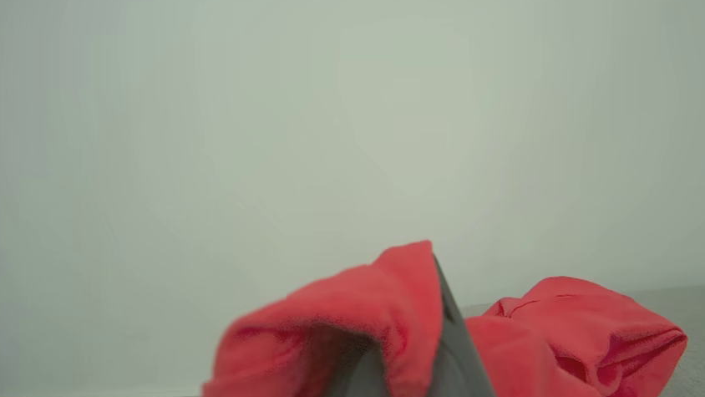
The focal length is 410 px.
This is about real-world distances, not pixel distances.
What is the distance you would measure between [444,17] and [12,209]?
2.253 ft

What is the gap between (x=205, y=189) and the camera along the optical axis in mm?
637

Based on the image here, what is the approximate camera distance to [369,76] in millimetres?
578

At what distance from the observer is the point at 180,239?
0.663 metres

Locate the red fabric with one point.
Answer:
(293, 396)

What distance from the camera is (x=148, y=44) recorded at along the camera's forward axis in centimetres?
57.7

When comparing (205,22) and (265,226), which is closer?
(205,22)

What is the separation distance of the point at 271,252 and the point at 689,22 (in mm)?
679

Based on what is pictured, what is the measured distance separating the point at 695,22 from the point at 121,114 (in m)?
0.792

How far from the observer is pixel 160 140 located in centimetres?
61.7

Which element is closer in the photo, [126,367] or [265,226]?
[265,226]

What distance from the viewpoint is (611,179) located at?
0.601m

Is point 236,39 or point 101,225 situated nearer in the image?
point 236,39

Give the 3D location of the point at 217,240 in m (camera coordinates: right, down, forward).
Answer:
(-0.207, 0.066, 0.661)

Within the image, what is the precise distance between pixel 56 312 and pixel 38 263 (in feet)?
0.292

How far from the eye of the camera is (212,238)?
2.167 ft

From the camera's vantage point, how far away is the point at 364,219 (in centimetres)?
64.3

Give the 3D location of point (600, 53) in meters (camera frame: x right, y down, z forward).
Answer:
(0.339, -0.198, 0.544)
